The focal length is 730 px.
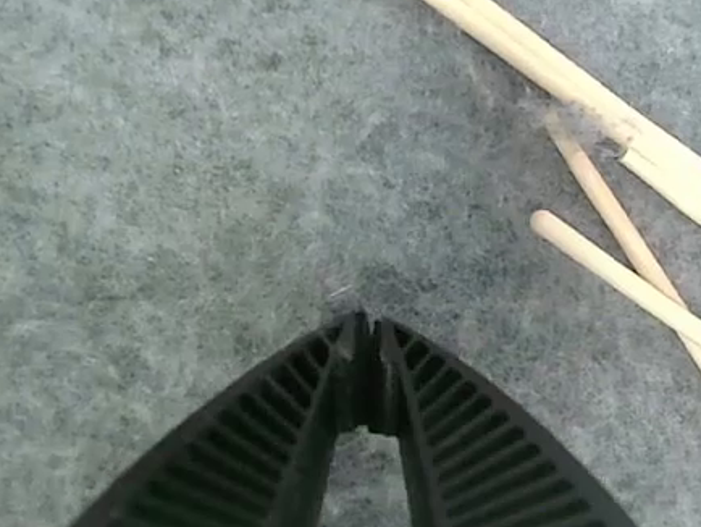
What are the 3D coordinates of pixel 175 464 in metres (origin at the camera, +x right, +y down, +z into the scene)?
(-0.021, 0.024, 0.093)

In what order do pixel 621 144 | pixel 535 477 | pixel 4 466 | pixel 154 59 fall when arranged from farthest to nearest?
pixel 621 144
pixel 154 59
pixel 4 466
pixel 535 477

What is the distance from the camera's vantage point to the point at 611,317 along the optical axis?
18.0 cm

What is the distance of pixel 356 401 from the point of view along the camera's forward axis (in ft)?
0.411

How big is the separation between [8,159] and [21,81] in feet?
0.056

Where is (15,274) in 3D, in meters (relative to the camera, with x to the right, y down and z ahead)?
(-0.065, 0.002, 0.151)

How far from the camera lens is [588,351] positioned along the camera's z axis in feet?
0.581

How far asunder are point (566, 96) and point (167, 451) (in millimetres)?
137

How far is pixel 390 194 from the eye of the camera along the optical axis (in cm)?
17.2

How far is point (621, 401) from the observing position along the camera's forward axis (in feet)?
0.581

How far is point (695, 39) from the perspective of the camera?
0.204 metres

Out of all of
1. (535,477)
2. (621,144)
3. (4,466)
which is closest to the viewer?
(535,477)

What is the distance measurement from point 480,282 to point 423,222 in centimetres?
2.0

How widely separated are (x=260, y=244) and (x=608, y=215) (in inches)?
3.49

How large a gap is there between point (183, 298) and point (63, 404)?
0.096 ft

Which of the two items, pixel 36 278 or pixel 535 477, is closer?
pixel 535 477

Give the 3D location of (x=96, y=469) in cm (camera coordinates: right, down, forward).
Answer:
(-4.8, 3.9, 14.7)

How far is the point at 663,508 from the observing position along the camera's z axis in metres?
0.175

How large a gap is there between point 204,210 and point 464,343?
2.60 inches

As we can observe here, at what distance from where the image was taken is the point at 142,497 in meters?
0.088

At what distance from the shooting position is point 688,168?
19.0cm

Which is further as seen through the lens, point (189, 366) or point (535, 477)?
point (189, 366)
